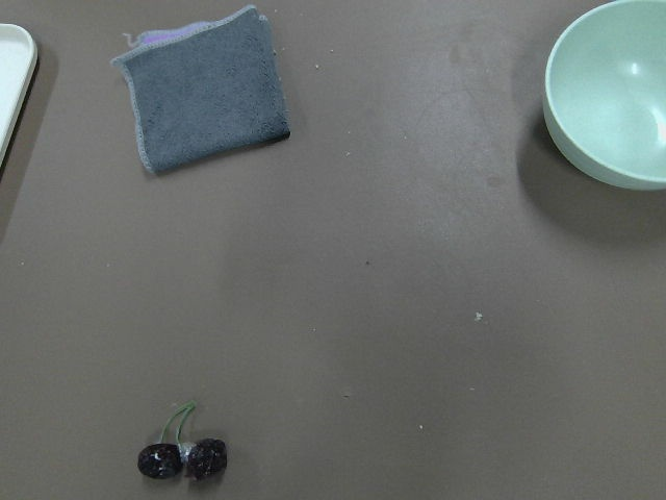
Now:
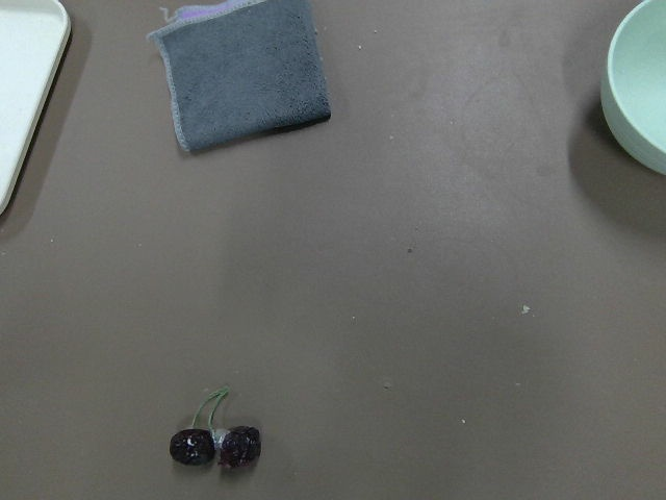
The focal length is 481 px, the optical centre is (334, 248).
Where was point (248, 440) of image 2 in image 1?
[213, 452]
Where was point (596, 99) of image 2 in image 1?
[541, 111]
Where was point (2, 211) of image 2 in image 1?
out of view
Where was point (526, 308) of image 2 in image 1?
[478, 315]
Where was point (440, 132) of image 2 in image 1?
[395, 147]
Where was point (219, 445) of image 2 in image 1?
[185, 458]
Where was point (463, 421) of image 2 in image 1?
[420, 426]
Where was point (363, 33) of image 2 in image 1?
[320, 53]
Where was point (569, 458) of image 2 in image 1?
[522, 459]
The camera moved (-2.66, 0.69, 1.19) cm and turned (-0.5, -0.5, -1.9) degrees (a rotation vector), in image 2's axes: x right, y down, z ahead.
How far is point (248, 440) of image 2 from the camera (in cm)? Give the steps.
Same point in image 1: (213, 452)
Lens distortion: small
Corrected for the turn = (213, 452) rotated by (0.5, 0.5, 1.9) degrees = (211, 443)
Disparity in x = 211 - 248 = -37 px
Pixels from centre = 211 - 334 = -123 px
Depth = (focal length * move right - pixels from centre * move ahead) / disparity = (481 * (-2.66) - (-123) * 1.19) / (-37) = (-1279.46 - (-146.37)) / (-37) = -1133.09 / (-37) = 30.6 cm
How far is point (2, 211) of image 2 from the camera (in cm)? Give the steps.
Same point in image 1: out of view, so can't triangulate
Depth by eye: about 38.8 cm
